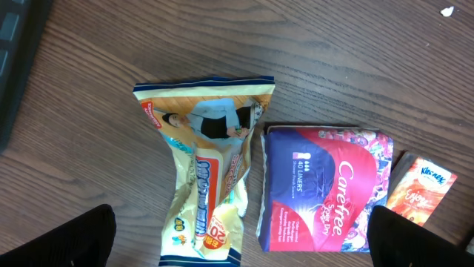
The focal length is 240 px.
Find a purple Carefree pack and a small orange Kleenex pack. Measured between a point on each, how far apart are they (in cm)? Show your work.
Purple Carefree pack: pixel (325, 188), depth: about 22.7 cm
Small orange Kleenex pack: pixel (422, 188), depth: about 26.2 cm
Offset in the image plane: about 12.1 cm
Depth offset = 26.2 - 22.7 = 3.5 cm
Straight-line distance = sqrt(offset in the image plane^2 + depth offset^2) = sqrt(12.1^2 + 3.5^2) = 12.6 cm
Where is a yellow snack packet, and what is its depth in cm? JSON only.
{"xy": [207, 170], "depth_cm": 20.9}
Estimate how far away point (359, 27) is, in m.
0.258
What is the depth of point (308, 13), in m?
0.257
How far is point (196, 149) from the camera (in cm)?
20.9
